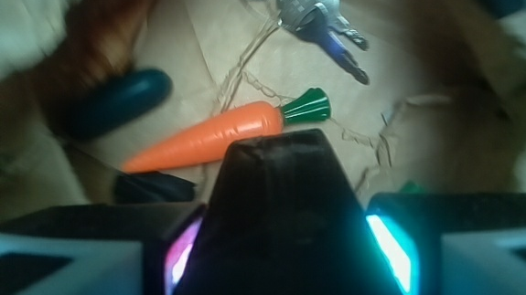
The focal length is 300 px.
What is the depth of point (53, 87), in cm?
18.1
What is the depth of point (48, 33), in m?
0.10
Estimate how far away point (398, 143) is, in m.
0.20
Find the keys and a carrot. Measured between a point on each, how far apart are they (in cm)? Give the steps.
Keys: pixel (302, 6), depth ≈ 19.5 cm
Carrot: pixel (215, 137), depth ≈ 17.7 cm
Difference in the image plane ≈ 9.9 cm
Depth difference = 19.5 - 17.7 = 1.8 cm
Total distance = √(difference in the image plane² + depth difference²) = √(9.9² + 1.8²) = 10.1 cm
